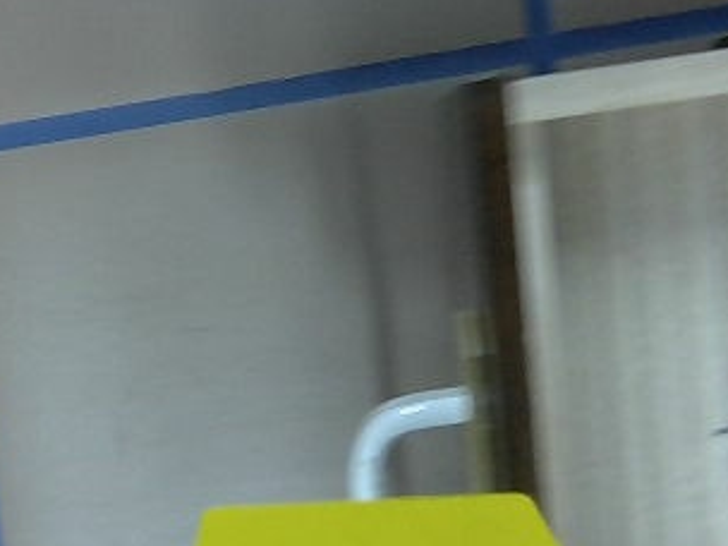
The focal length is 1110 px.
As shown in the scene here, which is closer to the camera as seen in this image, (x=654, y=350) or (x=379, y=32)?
(x=654, y=350)

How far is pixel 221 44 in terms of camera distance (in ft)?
1.392

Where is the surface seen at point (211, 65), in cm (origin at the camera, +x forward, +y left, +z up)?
(42.5, 5.8, 7.9)

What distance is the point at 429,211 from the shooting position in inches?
17.12

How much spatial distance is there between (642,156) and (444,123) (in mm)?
126

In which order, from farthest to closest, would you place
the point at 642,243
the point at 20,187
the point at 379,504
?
1. the point at 20,187
2. the point at 642,243
3. the point at 379,504

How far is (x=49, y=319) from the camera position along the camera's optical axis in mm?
429

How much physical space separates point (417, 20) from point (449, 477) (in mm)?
179

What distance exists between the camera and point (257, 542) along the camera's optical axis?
0.504 feet

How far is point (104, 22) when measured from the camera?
0.421 metres

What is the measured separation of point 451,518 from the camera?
0.521 ft

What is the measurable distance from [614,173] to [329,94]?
5.69 inches

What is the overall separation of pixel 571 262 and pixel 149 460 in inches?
7.92

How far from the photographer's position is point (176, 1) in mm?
422

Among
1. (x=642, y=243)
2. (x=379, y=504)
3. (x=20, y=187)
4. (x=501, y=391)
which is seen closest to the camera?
(x=379, y=504)

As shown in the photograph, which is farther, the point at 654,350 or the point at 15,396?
the point at 15,396

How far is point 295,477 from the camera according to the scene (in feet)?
1.446

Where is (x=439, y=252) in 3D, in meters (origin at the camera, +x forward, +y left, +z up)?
(0.437, -0.029, 0.008)

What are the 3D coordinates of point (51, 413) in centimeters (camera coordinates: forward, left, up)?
(43.2, 12.4, -5.6)

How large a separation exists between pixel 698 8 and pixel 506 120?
0.680 feet

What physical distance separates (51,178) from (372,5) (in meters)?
0.140

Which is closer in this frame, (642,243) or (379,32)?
(642,243)

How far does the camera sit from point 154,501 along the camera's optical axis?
43.8 centimetres
